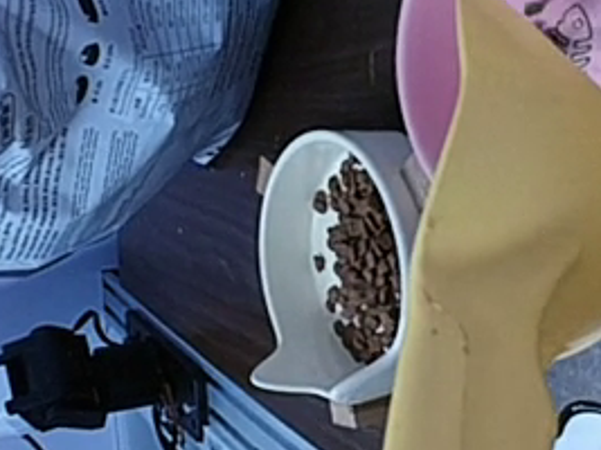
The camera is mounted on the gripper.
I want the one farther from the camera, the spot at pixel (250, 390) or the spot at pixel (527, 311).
the spot at pixel (250, 390)

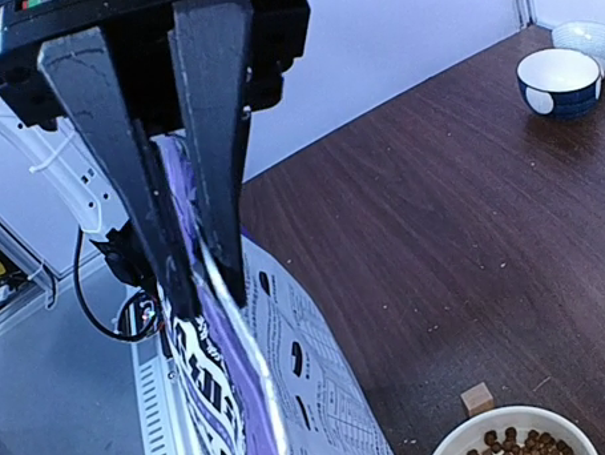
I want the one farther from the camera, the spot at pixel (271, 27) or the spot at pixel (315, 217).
the spot at pixel (315, 217)

